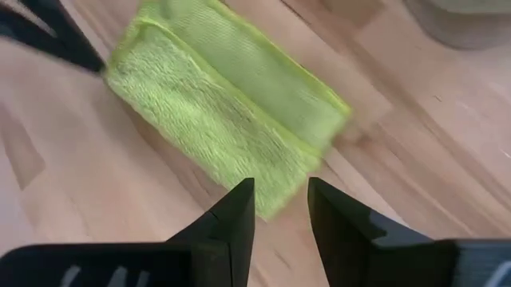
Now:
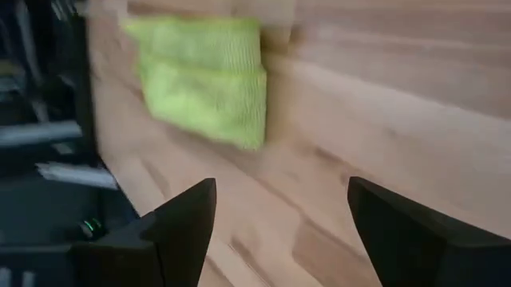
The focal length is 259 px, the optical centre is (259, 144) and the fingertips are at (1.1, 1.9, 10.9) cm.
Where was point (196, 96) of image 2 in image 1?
[224, 125]
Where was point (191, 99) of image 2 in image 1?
[212, 121]
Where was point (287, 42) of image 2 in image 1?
[352, 142]
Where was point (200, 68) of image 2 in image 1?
[256, 104]
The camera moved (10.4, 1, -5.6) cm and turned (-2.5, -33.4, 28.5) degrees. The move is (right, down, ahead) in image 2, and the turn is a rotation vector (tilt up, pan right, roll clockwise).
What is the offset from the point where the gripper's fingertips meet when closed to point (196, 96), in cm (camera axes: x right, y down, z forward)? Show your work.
Same point in image 1: (224, 125)
Lens distortion: small
With the camera's turn undone = (224, 125) rotated by (2.5, 33.4, -28.5) degrees = (368, 92)
Shift in x = 368 − 196 = 172 px
Pixels from centre = 368 − 259 = 109 px
Depth = (focal length × move right − pixels from centre × move ahead) / shift = (259 × 10.4 − 109 × (-5.6)) / 172 = (2693.6 − (-610.4)) / 172 = 3304 / 172 = 19.2 cm
Right of the camera = (x − centre x) × depth / focal length = (196 − 259) × 19.2 / 259 = -4.7 cm
Down from the camera = (y − centre y) × depth / focal length = (96 − 144) × 19.2 / 259 = -3.6 cm
Offset = (right, down, depth) − fingertips = (-4.7, -3.6, 19.2) − (1.1, 1.9, 10.9) = (-5.8, -5.5, 8.3) cm
Is that point where the fingertips would close? no
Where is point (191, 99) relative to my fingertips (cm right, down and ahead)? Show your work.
Same point in image 1: (212, 121)
Lens distortion: small
With the camera's turn undone = (212, 121) rotated by (2.5, 33.4, -28.5) degrees = (354, 96)
Shift in x = 354 − 191 = 163 px
Pixels from centre = 354 − 259 = 95 px
Depth = (focal length × move right − pixels from centre × move ahead) / shift = (259 × 10.4 − 95 × (-5.6)) / 163 = (2693.6 − (-532)) / 163 = 3225.6 / 163 = 19.8 cm
Right of the camera = (x − centre x) × depth / focal length = (191 − 259) × 19.8 / 259 = -5.2 cm
Down from the camera = (y − centre y) × depth / focal length = (99 − 144) × 19.8 / 259 = -3.4 cm
Offset = (right, down, depth) − fingertips = (-5.2, -3.4, 19.8) − (1.1, 1.9, 10.9) = (-6.3, -5.3, 8.9) cm
Is that point where the fingertips would close? no
